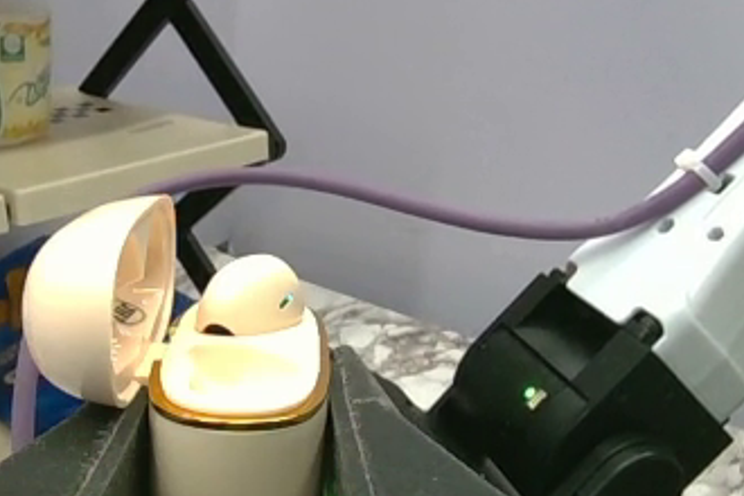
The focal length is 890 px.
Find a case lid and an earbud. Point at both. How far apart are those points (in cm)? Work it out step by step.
Case lid: pixel (102, 278), depth ≈ 10.6 cm
Earbud: pixel (251, 296), depth ≈ 12.8 cm
Gap across the image ≈ 1.7 cm
Depth gap = 12.8 - 10.6 = 2.2 cm
Straight-line distance = √(gap across the image² + depth gap²) = √(1.7² + 2.2²) = 2.8 cm
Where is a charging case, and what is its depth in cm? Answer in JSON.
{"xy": [237, 402], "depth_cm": 10.4}
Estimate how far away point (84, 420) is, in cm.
10.9
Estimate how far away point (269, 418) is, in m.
0.102
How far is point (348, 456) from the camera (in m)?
0.096
